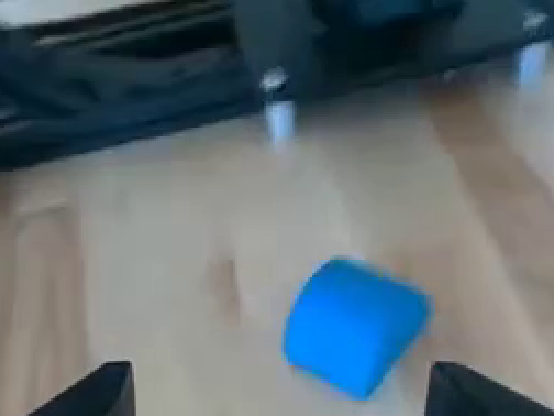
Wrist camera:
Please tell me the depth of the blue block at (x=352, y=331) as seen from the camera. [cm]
21.2 centimeters
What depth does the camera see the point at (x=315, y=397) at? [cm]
21.9 centimeters
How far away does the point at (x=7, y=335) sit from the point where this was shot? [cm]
25.7 centimeters
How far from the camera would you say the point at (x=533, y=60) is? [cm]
31.4 centimeters
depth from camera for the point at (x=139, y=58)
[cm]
36.8 centimeters
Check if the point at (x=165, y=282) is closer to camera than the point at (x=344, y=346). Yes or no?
no
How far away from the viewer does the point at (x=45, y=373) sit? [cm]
24.1 centimeters
